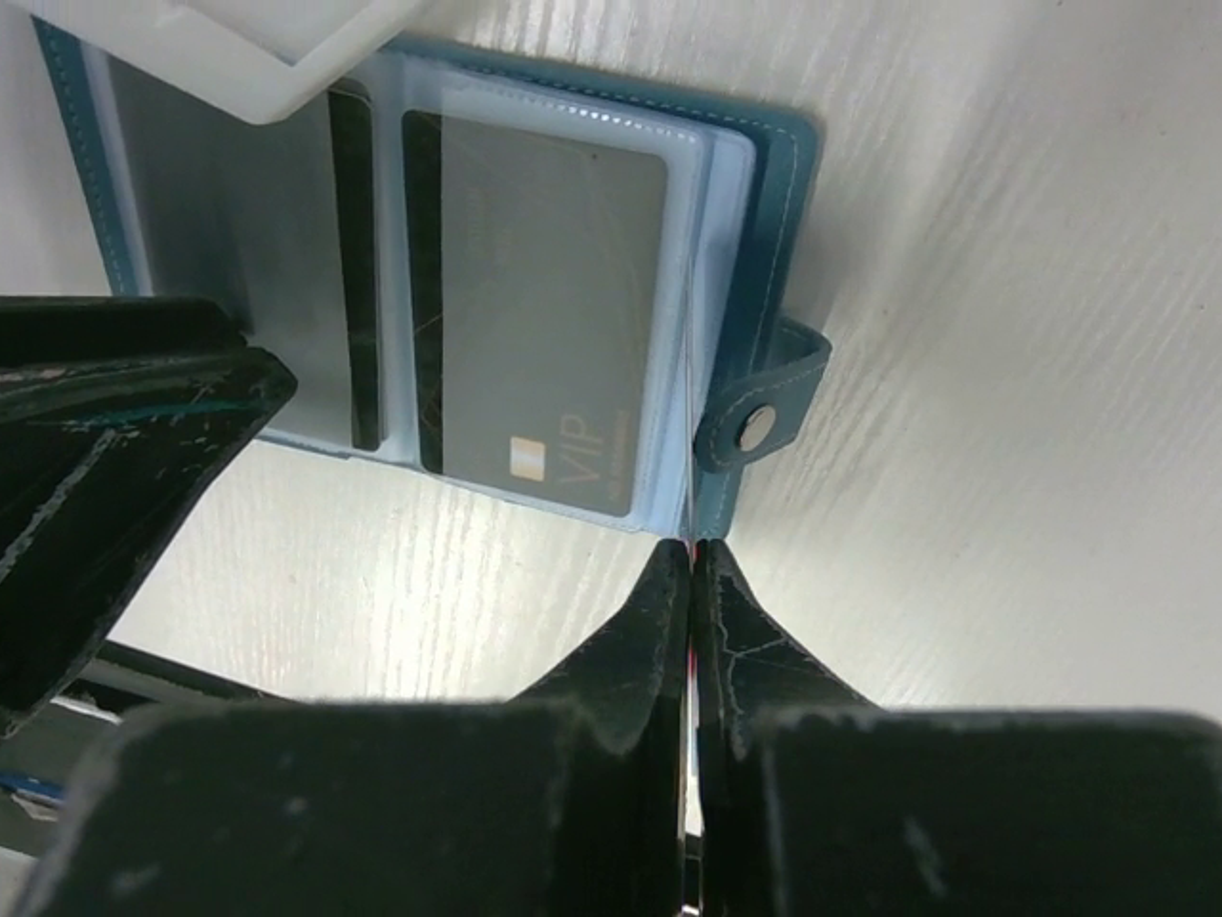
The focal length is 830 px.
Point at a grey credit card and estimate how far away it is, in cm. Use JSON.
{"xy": [533, 205], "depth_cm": 16.4}
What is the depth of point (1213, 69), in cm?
14.4
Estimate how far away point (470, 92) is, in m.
0.156
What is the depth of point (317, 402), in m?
0.199
